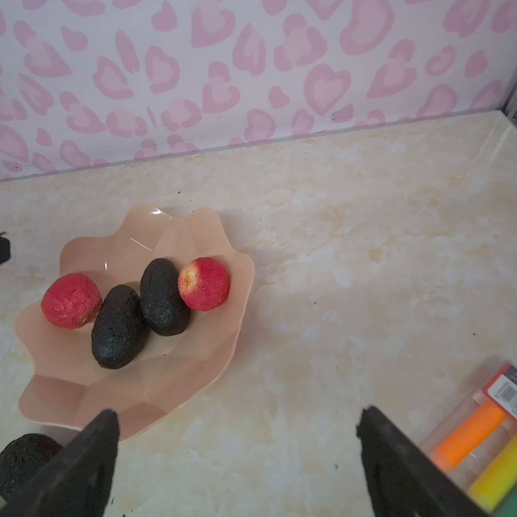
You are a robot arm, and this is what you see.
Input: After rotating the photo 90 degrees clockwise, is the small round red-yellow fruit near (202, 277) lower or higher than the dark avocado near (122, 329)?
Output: lower
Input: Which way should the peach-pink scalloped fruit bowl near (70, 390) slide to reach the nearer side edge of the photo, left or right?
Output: left
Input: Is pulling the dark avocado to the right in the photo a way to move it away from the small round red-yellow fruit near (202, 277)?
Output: no
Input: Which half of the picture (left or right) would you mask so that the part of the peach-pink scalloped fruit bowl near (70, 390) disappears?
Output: left
